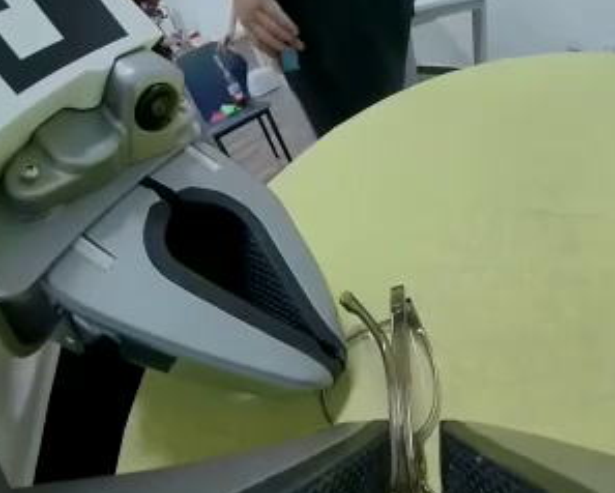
What's the distance from my viewpoint to pixel [541, 201]? (in inches) Reply in plain English.
The estimated depth of pixel [541, 201] from the camera is 6.4 in.

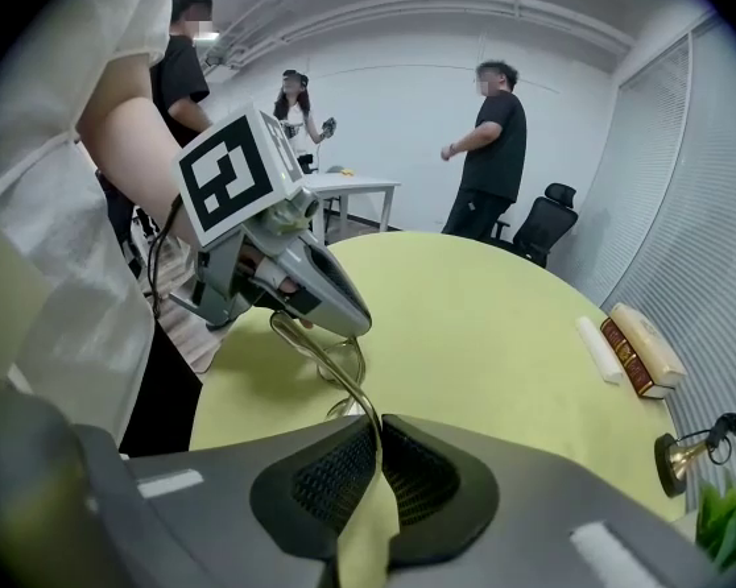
What's the distance from my viewpoint to pixel [282, 259]? (in inches) Reply in plain English.
The estimated depth of pixel [282, 259] from the camera is 5.0 in.

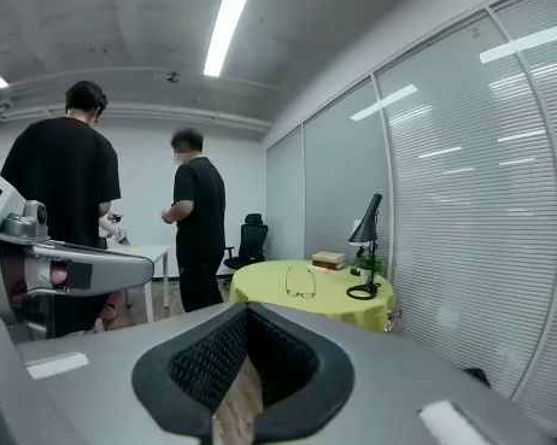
What's the distance from my viewpoint to pixel [112, 270]? (in inches) Reply in plain English.
The estimated depth of pixel [112, 270] from the camera is 4.1 in.

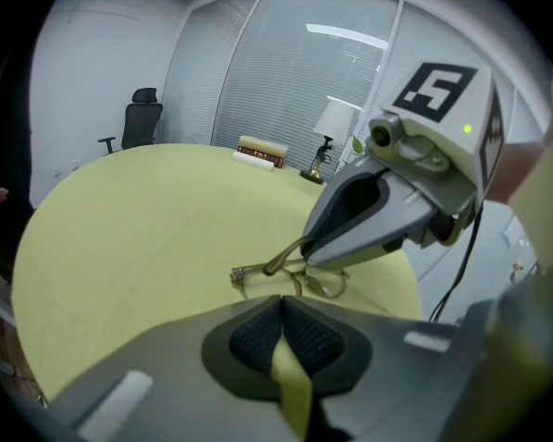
What's the distance from my viewpoint to pixel [395, 230]? (in inches) Reply in plain English.
The estimated depth of pixel [395, 230] from the camera is 2.8 in.

